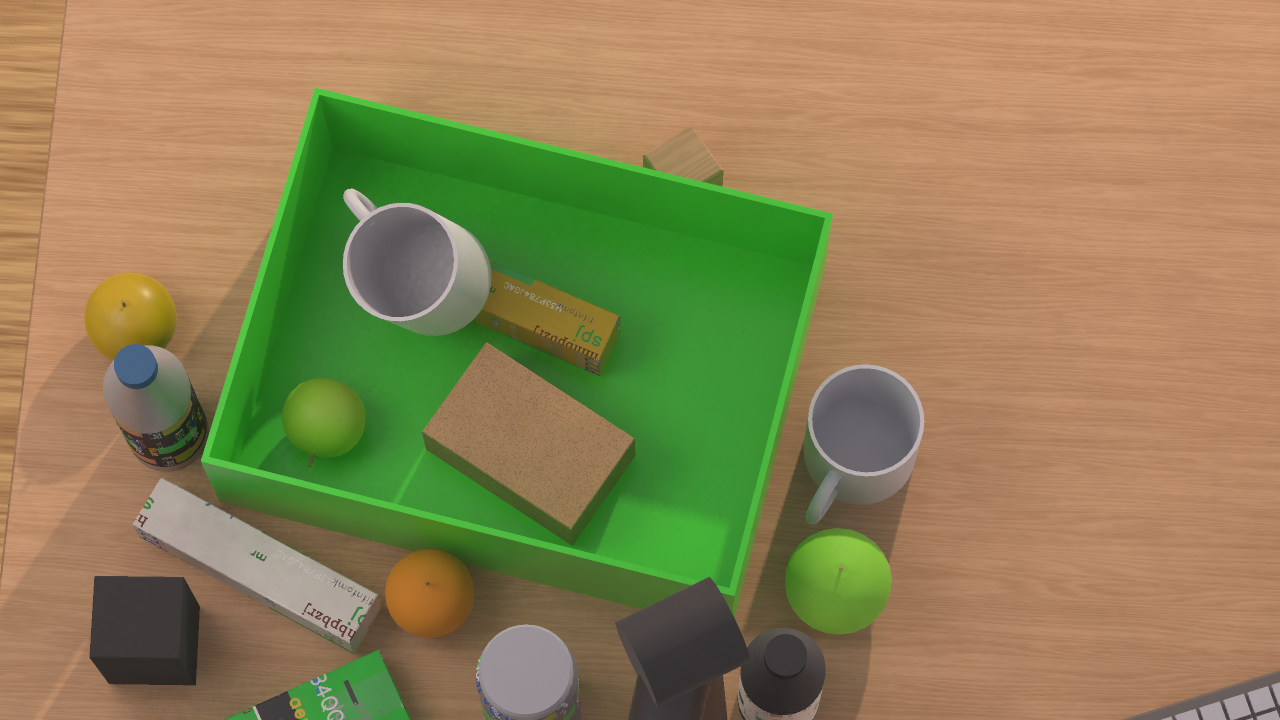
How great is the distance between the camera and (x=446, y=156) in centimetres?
273.0

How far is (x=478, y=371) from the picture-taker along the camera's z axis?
2.68 metres

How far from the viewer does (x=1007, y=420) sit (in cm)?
272.0

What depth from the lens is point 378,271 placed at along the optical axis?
2.69 meters

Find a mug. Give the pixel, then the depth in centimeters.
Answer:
[861, 437], 271.3 centimeters

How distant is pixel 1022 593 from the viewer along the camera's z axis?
8.798ft

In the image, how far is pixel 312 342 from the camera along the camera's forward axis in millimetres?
2737

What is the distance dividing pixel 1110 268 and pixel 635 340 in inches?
14.65

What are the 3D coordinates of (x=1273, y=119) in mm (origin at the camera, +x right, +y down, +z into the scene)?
(496, -188, 2789)

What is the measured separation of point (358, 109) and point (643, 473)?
350 millimetres

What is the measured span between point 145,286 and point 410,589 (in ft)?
1.02

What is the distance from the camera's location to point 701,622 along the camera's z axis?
2230 millimetres

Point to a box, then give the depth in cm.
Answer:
(144,630), 257.6 cm

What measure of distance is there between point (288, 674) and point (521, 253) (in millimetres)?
372

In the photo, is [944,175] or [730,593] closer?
[730,593]

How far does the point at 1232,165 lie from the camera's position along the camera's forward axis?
9.116 feet

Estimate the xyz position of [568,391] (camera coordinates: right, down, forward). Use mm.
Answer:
(-55, 24, 2725)
